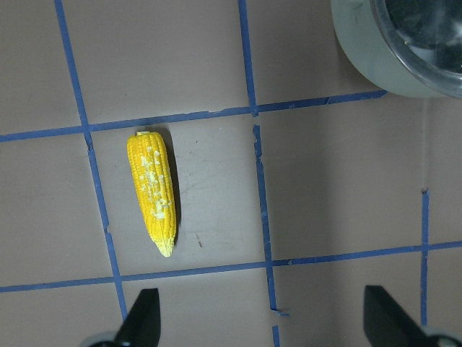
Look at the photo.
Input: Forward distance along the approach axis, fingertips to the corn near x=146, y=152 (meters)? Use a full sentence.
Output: Along the tool axis, the corn near x=146, y=152 sits beyond the tool tip by 0.279m.
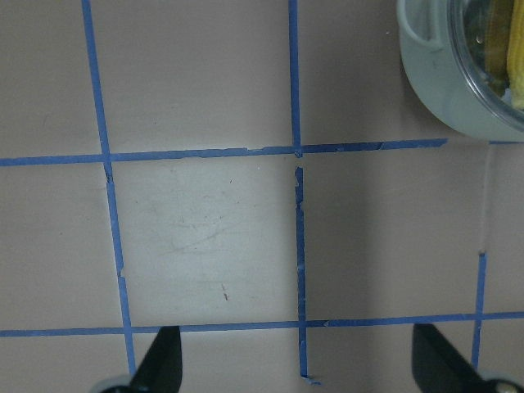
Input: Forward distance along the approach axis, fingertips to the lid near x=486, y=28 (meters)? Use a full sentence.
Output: Along the tool axis, the lid near x=486, y=28 sits beyond the tool tip by 0.257m.
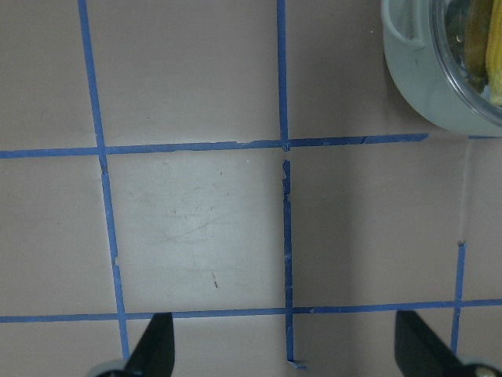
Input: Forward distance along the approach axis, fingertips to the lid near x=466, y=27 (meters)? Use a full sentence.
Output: Along the tool axis, the lid near x=466, y=27 sits beyond the tool tip by 0.257m.
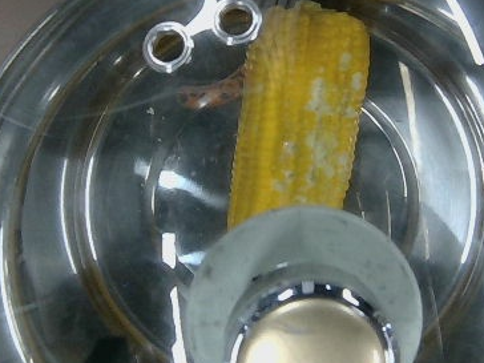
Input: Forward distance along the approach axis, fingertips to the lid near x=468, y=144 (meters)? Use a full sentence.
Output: Along the tool axis, the lid near x=468, y=144 sits beyond the tool tip by 0.130m.
